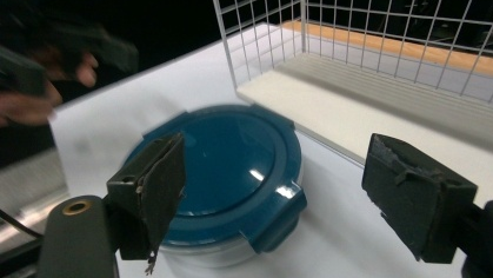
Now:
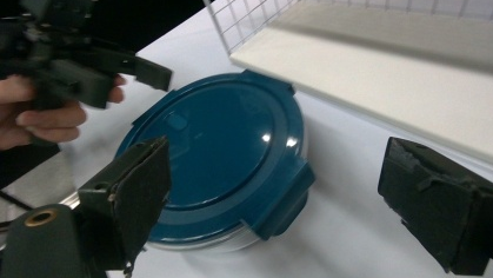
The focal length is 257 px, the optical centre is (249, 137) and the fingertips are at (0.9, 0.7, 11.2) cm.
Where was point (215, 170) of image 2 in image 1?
[219, 186]
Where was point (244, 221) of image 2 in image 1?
[242, 232]
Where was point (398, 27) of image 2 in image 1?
[386, 89]
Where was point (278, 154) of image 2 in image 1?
[277, 179]
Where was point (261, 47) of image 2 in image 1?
[266, 87]
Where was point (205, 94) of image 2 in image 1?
[215, 119]
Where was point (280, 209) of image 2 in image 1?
[274, 226]
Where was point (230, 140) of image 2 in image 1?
[234, 162]
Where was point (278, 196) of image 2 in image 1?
[274, 214]
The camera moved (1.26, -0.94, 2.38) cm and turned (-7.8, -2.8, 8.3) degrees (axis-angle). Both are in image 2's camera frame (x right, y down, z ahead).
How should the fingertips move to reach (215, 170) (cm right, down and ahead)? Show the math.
In image 1: (219, 186)
Lens distortion: small
Without the rotation = (219, 186) rotated by (7.8, 2.8, -8.3) degrees = (237, 153)
Shift in x = 237 - 215 = 22 px
Pixels from centre = 237 - 249 = -12 px
Depth = (focal length * move right - pixels from centre * move ahead) / shift = (257 * 1.26 - (-12) * 2.38) / 22 = (323.82 - (-28.56)) / 22 = 352.38 / 22 = 16.0 cm
Right of the camera = (x - centre x) * depth / focal length = (215 - 249) * 16.0 / 257 = -2.1 cm
Down from the camera = (y - centre y) * depth / focal length = (170 - 137) * 16.0 / 257 = 2.1 cm
Offset = (right, down, depth) - fingertips = (-2.1, 2.1, 16.0) - (0.9, 0.7, 11.2) = (-3.0, 1.4, 4.8) cm
Is that point where the fingertips would close? no
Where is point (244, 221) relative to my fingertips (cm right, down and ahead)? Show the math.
In image 1: (242, 232)
Lens distortion: small
Without the rotation = (242, 232) rotated by (7.8, 2.8, -8.3) degrees = (265, 193)
Shift in y = 193 - 221 = -28 px
Pixels from centre = 193 - 137 = 56 px
Depth = (focal length * move down - pixels from centre * move ahead) / shift = (257 * (-0.94) - 56 * 2.38) / (-28) = (-241.58 - 133.28) / (-28) = -374.86 / (-28) = 13.4 cm
Right of the camera = (x - centre x) * depth / focal length = (244 - 249) * 13.4 / 257 = -0.3 cm
Down from the camera = (y - centre y) * depth / focal length = (221 - 137) * 13.4 / 257 = 4.4 cm
Offset = (right, down, depth) - fingertips = (-0.3, 4.4, 13.4) - (0.9, 0.7, 11.2) = (-1.2, 3.7, 2.2) cm
Is that point where the fingertips would close? no
